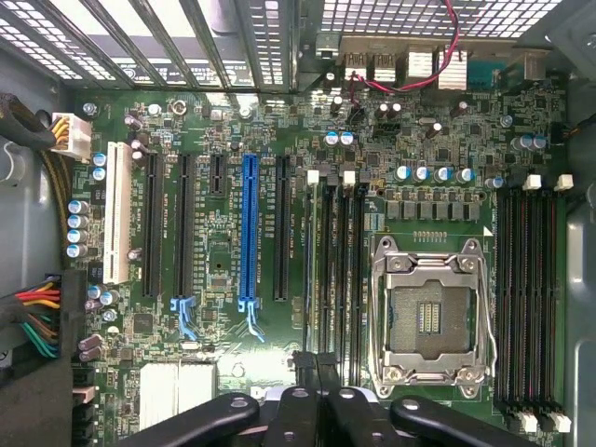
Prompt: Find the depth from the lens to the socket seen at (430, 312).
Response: I'd say 23.3 cm.

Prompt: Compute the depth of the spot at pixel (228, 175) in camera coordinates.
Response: The depth is 23.5 cm.

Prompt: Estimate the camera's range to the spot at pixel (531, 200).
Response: Approximately 23.2 cm.

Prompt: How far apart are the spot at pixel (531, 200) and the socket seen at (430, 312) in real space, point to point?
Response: About 9.6 cm, straight-line.

